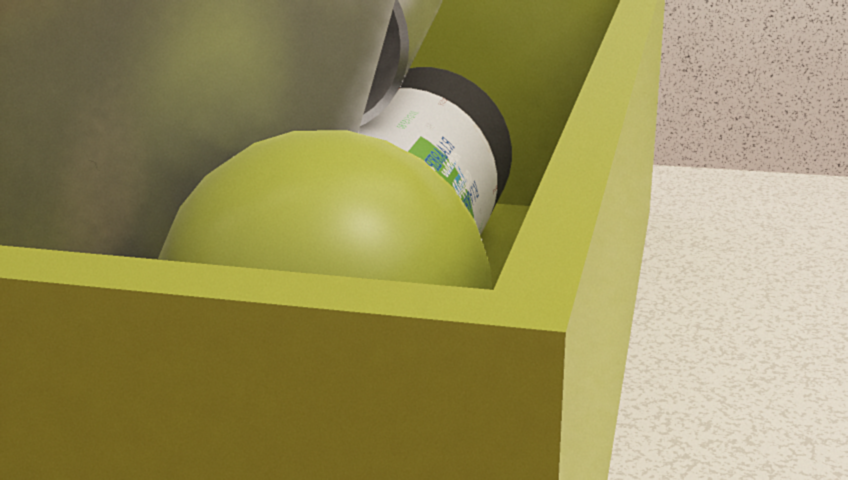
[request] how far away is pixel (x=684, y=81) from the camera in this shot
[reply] That's 0.849 m.
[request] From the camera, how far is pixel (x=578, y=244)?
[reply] Approximately 0.212 m.
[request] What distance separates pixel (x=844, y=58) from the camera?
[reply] 0.822 m or so.
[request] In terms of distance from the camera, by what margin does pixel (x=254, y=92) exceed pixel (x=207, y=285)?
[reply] 0.088 m.
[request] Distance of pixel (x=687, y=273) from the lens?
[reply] It's 0.513 m away.
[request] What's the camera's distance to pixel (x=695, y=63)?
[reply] Estimated at 0.843 m.
